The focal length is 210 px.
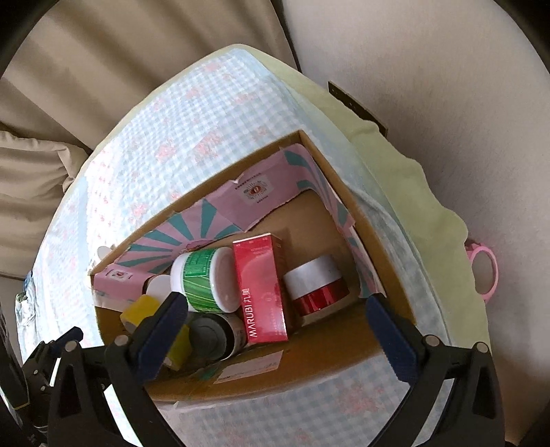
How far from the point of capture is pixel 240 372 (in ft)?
0.504

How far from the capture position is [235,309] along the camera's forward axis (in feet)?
0.647

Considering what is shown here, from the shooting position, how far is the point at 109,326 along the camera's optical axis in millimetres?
186

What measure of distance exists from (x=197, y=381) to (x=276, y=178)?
0.699ft

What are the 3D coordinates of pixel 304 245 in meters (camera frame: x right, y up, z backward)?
(0.032, -0.010, -0.222)

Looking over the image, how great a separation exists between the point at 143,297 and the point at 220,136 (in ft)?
0.845

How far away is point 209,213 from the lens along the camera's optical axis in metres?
0.189

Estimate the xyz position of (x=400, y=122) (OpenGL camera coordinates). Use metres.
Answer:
(0.271, 0.244, -0.345)

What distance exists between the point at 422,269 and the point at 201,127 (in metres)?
0.389

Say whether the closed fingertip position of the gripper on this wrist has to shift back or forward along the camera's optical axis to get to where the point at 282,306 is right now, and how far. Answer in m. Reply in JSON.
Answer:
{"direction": "forward", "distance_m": 0.054}

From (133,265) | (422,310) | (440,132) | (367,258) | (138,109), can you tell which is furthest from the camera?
(138,109)

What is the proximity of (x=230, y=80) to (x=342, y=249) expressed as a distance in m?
0.378

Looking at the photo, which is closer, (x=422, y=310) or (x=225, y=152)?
(x=422, y=310)

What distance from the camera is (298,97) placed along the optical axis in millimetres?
273

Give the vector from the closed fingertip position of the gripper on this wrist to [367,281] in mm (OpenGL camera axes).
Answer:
(77, -2, -32)

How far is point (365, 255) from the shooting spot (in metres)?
0.132

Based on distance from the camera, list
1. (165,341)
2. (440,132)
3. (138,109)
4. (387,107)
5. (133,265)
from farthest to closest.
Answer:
(138,109) → (387,107) → (440,132) → (133,265) → (165,341)

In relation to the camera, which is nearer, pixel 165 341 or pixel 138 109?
pixel 165 341

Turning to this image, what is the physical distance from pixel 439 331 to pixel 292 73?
475mm

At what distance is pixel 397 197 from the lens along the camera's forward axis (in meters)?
0.215

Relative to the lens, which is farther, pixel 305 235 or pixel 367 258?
pixel 305 235

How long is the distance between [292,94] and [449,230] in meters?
0.296

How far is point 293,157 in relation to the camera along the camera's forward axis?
16.8 cm

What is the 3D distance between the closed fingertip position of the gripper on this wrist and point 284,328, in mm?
69

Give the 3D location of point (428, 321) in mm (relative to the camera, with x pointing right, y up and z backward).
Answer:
(165, -92, -167)

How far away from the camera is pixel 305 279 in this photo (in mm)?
174

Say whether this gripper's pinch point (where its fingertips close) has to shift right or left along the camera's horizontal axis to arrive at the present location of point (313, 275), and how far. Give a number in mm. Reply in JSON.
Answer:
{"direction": "right", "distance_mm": 31}
